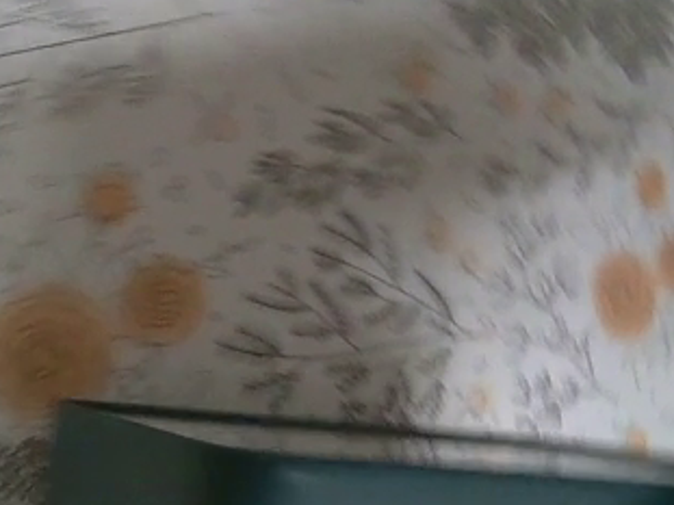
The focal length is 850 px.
1. If I'm looking through this camera, how far away is the surface at (653, 7) (millimetres)? Leave out the unit.
427
2. The surface at (668, 219) — depth (millimetres)? Leave out the unit.
418
3. Please tell me the depth of the surface at (441, 315) as seen from the camera. In millimetres, please. Leave out the unit.
337
4. In the actual world, the surface at (441, 315) is how far from the surface at (653, 7) (millimetres)? Leave out the unit.
198
5. Depth to the surface at (603, 124), please. In millimetres, please. Leave out the unit.
399
6. Do you think the surface at (480, 428) or the surface at (120, 237) is closer to the camera?
surface at (120, 237)
